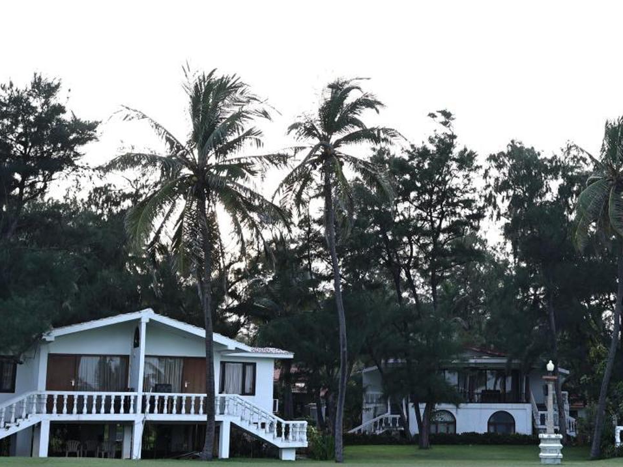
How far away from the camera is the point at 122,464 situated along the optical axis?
945 inches

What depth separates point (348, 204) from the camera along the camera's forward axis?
3119 centimetres

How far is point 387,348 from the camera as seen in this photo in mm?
39554

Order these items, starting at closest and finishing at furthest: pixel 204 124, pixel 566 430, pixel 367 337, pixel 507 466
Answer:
pixel 507 466
pixel 204 124
pixel 367 337
pixel 566 430

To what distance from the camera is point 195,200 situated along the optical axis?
101 ft

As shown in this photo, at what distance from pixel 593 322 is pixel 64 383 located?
24.9 metres

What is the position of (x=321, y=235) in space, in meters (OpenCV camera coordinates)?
(0.45, 0.09, 43.07)

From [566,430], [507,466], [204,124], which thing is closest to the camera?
[507,466]

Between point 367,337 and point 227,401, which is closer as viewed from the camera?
point 227,401

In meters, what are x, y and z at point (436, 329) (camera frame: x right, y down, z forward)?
(4.96, 3.81, 40.38)

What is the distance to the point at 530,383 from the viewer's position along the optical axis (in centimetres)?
5026

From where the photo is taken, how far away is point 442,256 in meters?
45.2

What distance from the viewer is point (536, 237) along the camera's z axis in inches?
1776

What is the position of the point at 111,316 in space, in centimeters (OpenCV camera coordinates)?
(-642, 271, 3421)

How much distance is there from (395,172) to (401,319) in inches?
261

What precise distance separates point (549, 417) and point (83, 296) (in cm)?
1671

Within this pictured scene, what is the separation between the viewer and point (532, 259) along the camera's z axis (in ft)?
150

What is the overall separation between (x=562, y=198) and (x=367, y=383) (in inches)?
562

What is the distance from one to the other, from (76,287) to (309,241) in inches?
495

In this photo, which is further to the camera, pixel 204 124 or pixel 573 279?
pixel 573 279

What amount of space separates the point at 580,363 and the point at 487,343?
6.80 meters

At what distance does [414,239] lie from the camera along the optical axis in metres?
44.6

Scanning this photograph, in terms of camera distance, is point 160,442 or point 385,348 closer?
point 160,442
